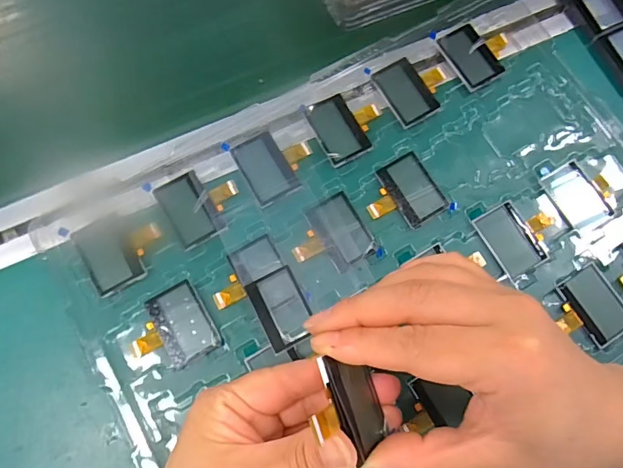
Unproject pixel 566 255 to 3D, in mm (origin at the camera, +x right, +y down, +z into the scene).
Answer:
(164, 13, 272)

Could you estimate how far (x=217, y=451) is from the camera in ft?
0.622

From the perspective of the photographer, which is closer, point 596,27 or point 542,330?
point 542,330

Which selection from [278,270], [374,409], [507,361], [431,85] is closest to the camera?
[507,361]

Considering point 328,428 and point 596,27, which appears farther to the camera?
point 596,27

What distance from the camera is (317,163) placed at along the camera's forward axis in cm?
30.2

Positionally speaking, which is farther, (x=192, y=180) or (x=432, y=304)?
(x=192, y=180)

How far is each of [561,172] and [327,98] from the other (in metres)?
0.167

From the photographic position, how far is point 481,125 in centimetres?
30.5

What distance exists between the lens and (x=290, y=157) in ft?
1.004

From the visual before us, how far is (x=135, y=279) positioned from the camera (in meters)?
0.290

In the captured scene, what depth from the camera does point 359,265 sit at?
28.0 cm

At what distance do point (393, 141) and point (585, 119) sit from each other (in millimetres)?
139

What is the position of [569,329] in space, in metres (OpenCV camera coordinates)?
(0.161, 0.060, 0.262)

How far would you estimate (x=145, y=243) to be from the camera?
296mm

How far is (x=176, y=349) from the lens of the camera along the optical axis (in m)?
0.277

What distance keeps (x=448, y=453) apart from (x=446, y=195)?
0.171m

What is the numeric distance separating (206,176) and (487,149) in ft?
0.625

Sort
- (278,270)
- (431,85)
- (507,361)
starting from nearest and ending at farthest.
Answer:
(507,361)
(278,270)
(431,85)

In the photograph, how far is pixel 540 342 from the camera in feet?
0.497

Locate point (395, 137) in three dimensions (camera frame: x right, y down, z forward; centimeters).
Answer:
(5.8, -6.5, 30.4)

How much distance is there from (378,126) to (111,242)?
0.188 metres

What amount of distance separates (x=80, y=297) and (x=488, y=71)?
0.307m
